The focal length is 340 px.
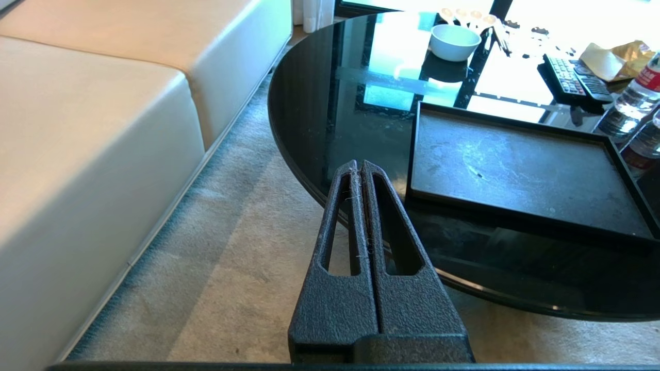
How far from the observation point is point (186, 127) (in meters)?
0.826

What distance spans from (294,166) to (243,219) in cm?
52.7

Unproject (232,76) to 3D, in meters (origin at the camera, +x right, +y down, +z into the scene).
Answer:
(-0.295, -0.352, 1.021)

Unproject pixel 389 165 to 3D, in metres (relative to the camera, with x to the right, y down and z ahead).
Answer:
(0.096, -0.043, 0.546)

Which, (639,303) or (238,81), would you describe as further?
(238,81)

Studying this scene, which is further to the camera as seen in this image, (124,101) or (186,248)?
(186,248)

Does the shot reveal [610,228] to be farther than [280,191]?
No

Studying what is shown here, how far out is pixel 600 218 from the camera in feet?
1.598

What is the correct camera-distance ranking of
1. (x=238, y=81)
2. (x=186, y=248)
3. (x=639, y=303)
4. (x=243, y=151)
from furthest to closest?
1. (x=243, y=151)
2. (x=238, y=81)
3. (x=186, y=248)
4. (x=639, y=303)

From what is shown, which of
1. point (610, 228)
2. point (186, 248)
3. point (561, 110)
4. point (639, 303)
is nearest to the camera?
point (639, 303)

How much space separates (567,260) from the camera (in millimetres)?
440

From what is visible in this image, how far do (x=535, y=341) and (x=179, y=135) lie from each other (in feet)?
3.254

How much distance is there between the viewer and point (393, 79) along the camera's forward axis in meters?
0.741

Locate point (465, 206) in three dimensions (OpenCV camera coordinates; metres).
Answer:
(0.198, 0.022, 0.486)

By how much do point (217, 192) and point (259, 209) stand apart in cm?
15.7

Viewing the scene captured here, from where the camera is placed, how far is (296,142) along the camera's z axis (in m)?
0.571

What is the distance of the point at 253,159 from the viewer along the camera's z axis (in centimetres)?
118.0

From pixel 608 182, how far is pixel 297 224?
725 mm

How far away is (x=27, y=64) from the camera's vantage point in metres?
0.728

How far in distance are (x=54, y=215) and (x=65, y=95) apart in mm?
299

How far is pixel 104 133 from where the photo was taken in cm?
58.3

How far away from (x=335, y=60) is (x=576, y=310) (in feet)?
2.138

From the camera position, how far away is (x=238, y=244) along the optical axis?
0.943 metres
